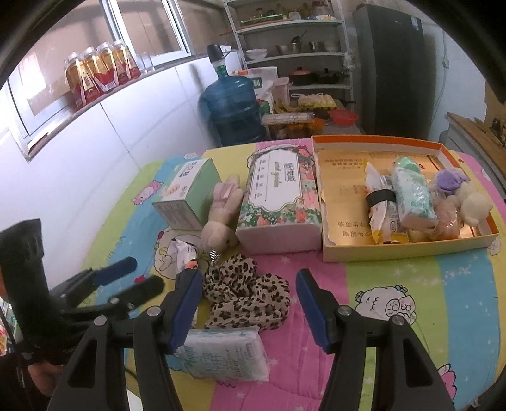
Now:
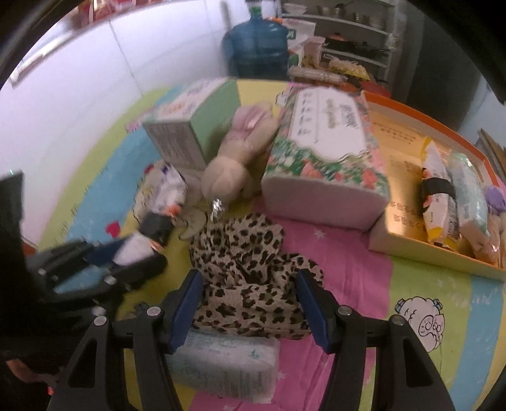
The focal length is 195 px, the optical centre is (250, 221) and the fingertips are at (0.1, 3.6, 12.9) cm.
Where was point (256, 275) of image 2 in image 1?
[242, 292]
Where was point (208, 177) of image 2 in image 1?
[204, 236]
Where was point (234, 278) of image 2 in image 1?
[229, 296]
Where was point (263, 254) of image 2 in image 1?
[244, 277]
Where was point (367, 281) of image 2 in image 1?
[326, 284]
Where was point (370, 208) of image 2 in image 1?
[309, 234]
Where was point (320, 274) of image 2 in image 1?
[286, 283]
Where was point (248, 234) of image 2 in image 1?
[233, 268]
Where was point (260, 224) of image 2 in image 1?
[239, 260]
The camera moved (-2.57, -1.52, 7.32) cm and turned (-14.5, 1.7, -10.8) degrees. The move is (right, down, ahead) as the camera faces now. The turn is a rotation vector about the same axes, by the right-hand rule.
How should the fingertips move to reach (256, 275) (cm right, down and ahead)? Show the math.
Match in image 1: (242, 292)
Lens distortion: too large to triangulate
Depth ≈ 12.2 cm
Right of the camera = (x - centre x) * depth / focal length = (256 - 250) * 12.2 / 195 = 0.4 cm
Down from the camera = (y - centre y) * depth / focal length = (275 - 221) * 12.2 / 195 = 3.4 cm
Offset = (right, down, depth) - fingertips = (0.4, 3.4, 12.2) - (0.1, 3.6, 12.9) = (0.3, -0.2, -0.7) cm
Between the fingers? yes
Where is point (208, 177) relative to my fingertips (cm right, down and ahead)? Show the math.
Match in image 1: (204, 236)
Lens distortion: small
Corrected for the turn = (204, 236) rotated by (14.5, -1.7, 10.8) degrees = (200, 177)
Parallax in x = 200 - 208 = -8 px, too small to triangulate
Depth ≈ 14.3 cm
Right of the camera = (x - centre x) * depth / focal length = (208 - 250) * 14.3 / 195 = -3.1 cm
Down from the camera = (y - centre y) * depth / focal length = (177 - 221) * 14.3 / 195 = -3.2 cm
Offset = (right, down, depth) - fingertips = (-3.1, -3.2, 14.3) - (0.1, 3.6, 12.9) = (-3.2, -6.8, 1.4) cm
Between the fingers? no
